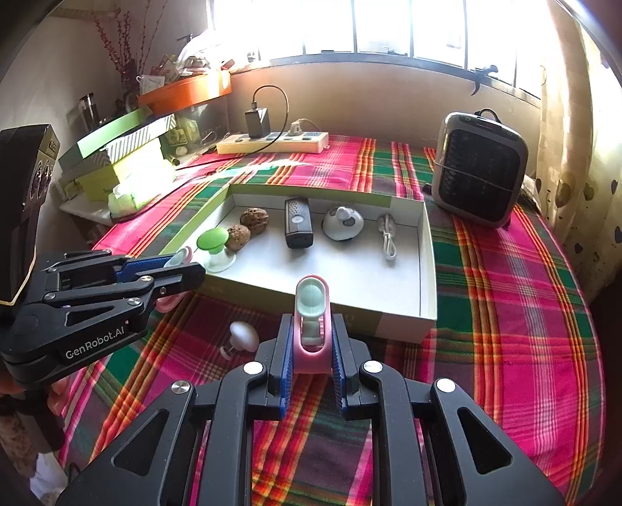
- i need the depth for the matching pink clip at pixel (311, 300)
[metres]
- 0.116 m.
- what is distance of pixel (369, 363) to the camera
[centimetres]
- 8.1 cm.
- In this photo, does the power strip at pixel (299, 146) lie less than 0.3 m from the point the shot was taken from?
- No.
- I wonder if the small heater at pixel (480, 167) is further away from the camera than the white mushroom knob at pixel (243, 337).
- Yes.
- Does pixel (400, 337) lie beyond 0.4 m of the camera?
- No.
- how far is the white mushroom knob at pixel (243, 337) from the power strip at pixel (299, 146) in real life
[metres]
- 0.398 m.
